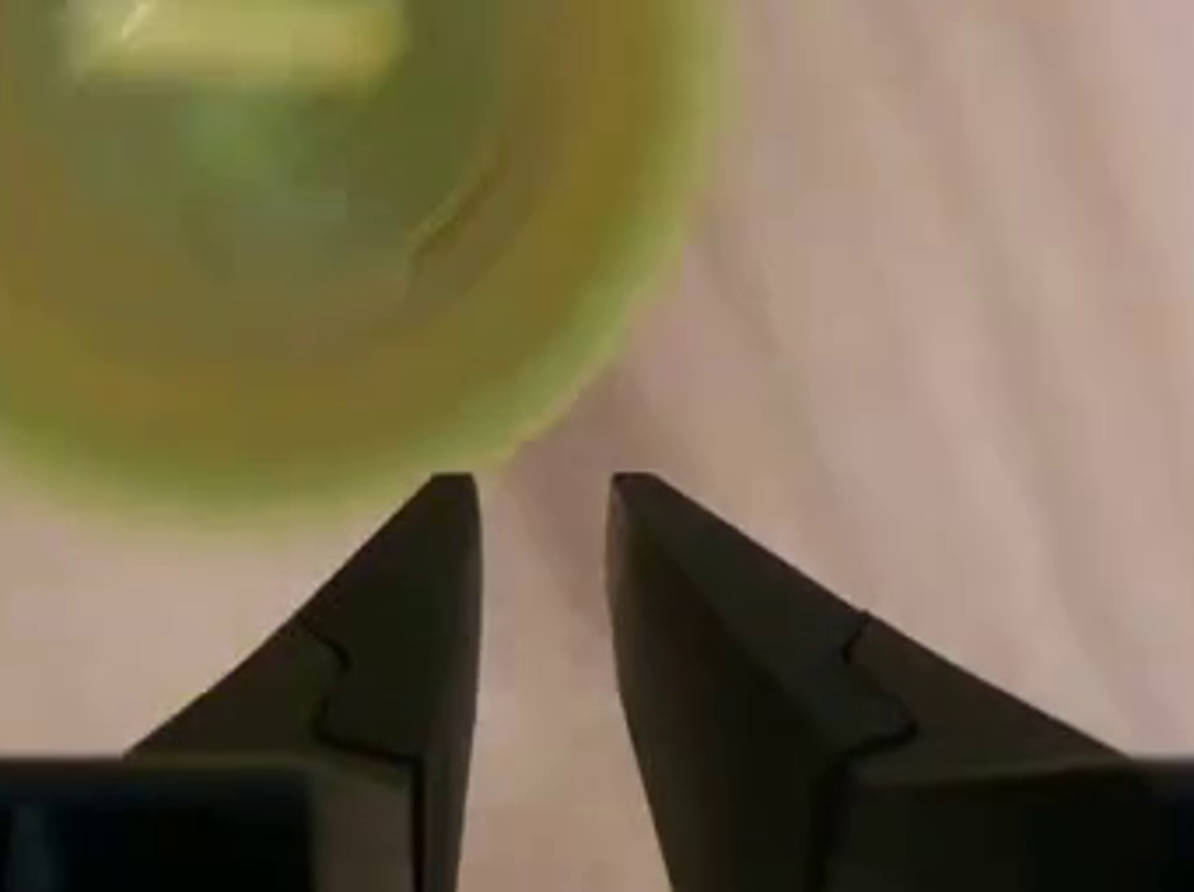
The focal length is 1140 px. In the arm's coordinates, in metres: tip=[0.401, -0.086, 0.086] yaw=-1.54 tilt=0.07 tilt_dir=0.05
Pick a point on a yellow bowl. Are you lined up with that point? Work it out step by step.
Yellow bowl: at (523, 208)
Where the gripper would land: (513, 282)
Offset right in the picture ≈ 0.001 m
Offset up in the picture ≈ 0.012 m
Picture right, in the arm's axes = (cos(yaw), sin(yaw)) = (cos(-1.54), sin(-1.54)) = (0.031, -1.000)
Picture up, in the arm's axes = (-sin(yaw), cos(yaw)) = (1.000, 0.031)
Move = offset right × picture right + offset up × picture up = 0.001 × (0.031, -1.000) + 0.012 × (1.000, 0.031) = (0.012, -0.001) m
New position = tip + move = (0.401, -0.086) + (0.012, -0.001) = (0.413, -0.087) m
Distance to move = √(0.012² + (-0.001)²) = 0.012 m
Lined up (within 0.02 m)? 0.012 < 0.02, so yes
